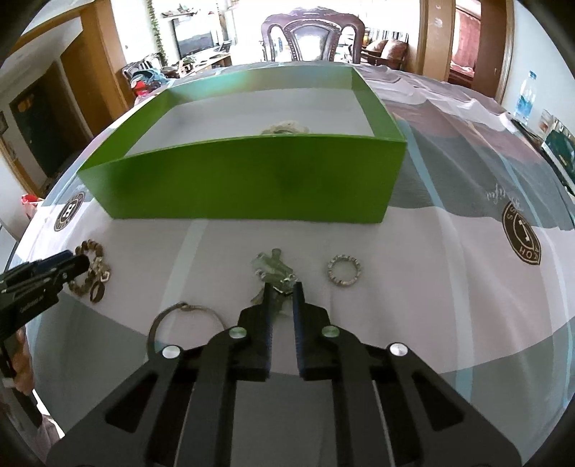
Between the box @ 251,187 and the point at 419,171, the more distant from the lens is the point at 419,171.
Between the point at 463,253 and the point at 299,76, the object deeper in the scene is the point at 299,76.
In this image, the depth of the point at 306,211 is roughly 157 mm.
